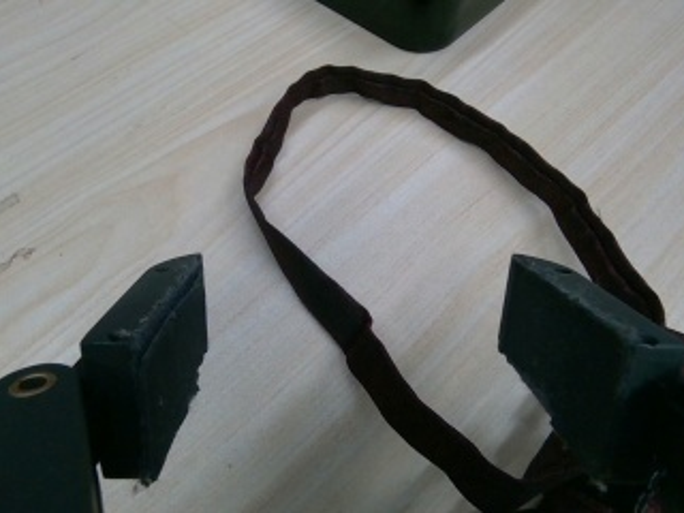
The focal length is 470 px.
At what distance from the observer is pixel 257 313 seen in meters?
0.15

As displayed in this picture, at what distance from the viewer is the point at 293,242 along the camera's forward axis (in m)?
0.17

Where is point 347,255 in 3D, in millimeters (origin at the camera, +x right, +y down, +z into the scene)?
(2, 0, 162)

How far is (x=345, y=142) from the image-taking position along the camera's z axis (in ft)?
0.61

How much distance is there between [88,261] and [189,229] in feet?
0.12

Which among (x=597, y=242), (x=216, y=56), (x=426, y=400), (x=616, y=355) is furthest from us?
(x=216, y=56)

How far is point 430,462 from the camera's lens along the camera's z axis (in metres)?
0.13

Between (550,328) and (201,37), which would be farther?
(201,37)

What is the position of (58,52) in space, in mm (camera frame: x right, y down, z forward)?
(-134, -96, 210)

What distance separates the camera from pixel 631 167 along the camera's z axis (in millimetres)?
182

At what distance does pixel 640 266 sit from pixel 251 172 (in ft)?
0.46

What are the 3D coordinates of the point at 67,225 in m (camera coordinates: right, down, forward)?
(-0.103, -0.012, 0.167)

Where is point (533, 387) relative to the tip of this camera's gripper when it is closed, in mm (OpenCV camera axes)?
(34, 18, -22)

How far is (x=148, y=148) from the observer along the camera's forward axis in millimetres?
184

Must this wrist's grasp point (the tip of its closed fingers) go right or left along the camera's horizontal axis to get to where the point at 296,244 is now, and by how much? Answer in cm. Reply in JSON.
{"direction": "left", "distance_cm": 1.9}

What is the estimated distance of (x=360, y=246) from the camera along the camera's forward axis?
0.16 metres

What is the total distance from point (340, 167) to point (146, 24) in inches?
5.07

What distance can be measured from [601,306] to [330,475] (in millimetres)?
87

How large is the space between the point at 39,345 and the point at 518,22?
0.24 meters

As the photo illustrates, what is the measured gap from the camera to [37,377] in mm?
66

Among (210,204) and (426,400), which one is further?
(210,204)

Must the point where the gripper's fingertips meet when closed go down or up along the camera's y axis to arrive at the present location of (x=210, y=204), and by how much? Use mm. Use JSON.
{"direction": "up", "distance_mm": 27}

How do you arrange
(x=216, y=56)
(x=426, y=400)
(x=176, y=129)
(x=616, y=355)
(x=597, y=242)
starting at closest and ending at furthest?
(x=616, y=355)
(x=426, y=400)
(x=597, y=242)
(x=176, y=129)
(x=216, y=56)

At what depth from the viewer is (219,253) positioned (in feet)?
0.53

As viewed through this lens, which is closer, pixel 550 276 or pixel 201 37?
pixel 550 276

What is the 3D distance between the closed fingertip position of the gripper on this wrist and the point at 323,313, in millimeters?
40

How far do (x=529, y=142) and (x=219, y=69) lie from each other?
13.6cm
